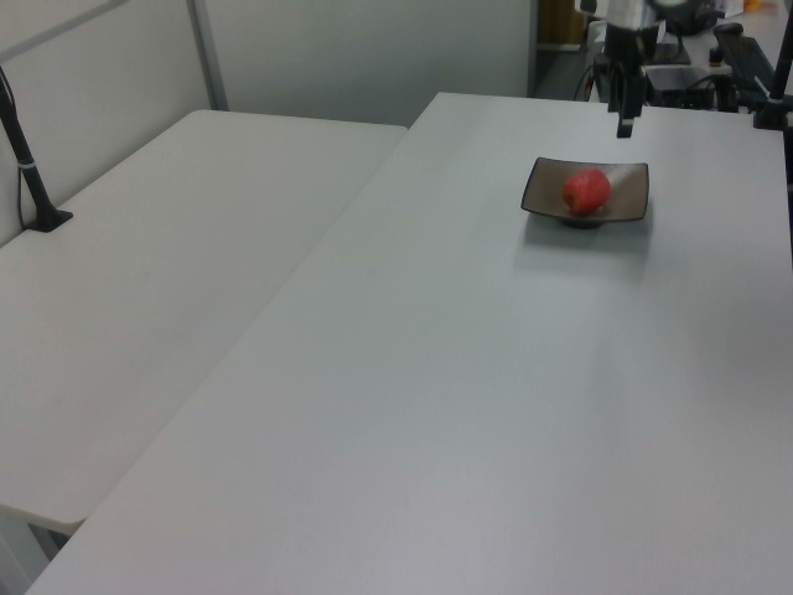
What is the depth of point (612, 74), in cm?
118.0
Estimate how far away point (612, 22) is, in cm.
109.2
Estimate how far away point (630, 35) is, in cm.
109.6
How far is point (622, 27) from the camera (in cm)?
109.9
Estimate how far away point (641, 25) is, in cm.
107.5
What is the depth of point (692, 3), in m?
0.937
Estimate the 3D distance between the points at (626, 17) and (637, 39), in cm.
4.4
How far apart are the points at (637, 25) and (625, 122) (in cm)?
14.4
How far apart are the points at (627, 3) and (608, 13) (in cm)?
3.6
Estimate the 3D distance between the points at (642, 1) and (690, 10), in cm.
12.1
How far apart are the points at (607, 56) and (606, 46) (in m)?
0.015
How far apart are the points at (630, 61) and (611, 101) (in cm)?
12.8
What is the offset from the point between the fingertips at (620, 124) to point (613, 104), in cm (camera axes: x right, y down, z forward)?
-0.3, -3.8, 2.5
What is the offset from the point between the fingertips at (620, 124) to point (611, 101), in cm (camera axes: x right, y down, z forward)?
-0.8, -4.3, 2.1
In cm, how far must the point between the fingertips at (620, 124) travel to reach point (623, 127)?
6.2
